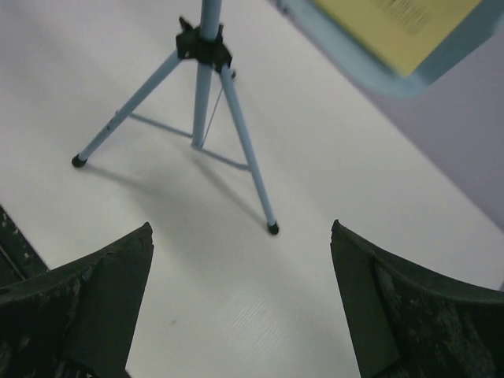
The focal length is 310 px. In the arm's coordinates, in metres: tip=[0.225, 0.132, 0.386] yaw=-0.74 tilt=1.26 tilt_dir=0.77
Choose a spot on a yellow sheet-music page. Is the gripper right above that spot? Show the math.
Yellow sheet-music page: pixel (402, 31)
Spot straight below the gripper: (202, 289)
Offset right in the image ≈ 0.051 m
Offset up in the image ≈ 0.064 m
Image right, in the arm's axes = (cos(yaw), sin(yaw)) = (cos(-0.74), sin(-0.74)) = (0.738, -0.674)
Image up, in the arm's axes = (-sin(yaw), cos(yaw)) = (0.674, 0.738)
Move = offset right · image right + offset up · image up = 0.051 · (0.738, -0.674) + 0.064 · (0.674, 0.738) = (0.081, 0.013) m
Goal = tip + move = (0.225, 0.132) + (0.081, 0.013) = (0.306, 0.145) m
Distance to move = √(0.081² + 0.013²) = 0.082 m
Lined up (within 0.02 m)? 0.082 ≥ 0.02, so no
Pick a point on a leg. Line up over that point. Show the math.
Leg: pixel (226, 75)
Spot straight below the gripper: (202, 289)
Offset right in the image ≈ 0.003 m
Offset up in the image ≈ 0.213 m
Image right, in the arm's axes = (cos(yaw), sin(yaw)) = (cos(-0.74), sin(-0.74)) = (0.738, -0.674)
Image up, in the arm's axes = (-sin(yaw), cos(yaw)) = (0.674, 0.738)
Move = offset right · image right + offset up · image up = 0.003 · (0.738, -0.674) + 0.213 · (0.674, 0.738) = (0.146, 0.155) m
Goal = tip + move = (0.225, 0.132) + (0.146, 0.155) = (0.371, 0.287) m
Distance to move = √(0.146² + 0.155²) = 0.213 m
Already lined up (within 0.02 m)? 0.213 ≥ 0.02, so no
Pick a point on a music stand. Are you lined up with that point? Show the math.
Music stand: pixel (200, 43)
Spot straight below the gripper: (202, 289)
Offset right in the image ≈ -0.028 m
Offset up in the image ≈ 0.230 m
Image right, in the arm's axes = (cos(yaw), sin(yaw)) = (cos(-0.74), sin(-0.74)) = (0.738, -0.674)
Image up, in the arm's axes = (-sin(yaw), cos(yaw)) = (0.674, 0.738)
Move = offset right · image right + offset up · image up = -0.028 · (0.738, -0.674) + 0.230 · (0.674, 0.738) = (0.134, 0.189) m
Goal = tip + move = (0.225, 0.132) + (0.134, 0.189) = (0.359, 0.321) m
Distance to move = √(0.134² + 0.189²) = 0.232 m
Lined up (within 0.02 m)? 0.232 ≥ 0.02, so no
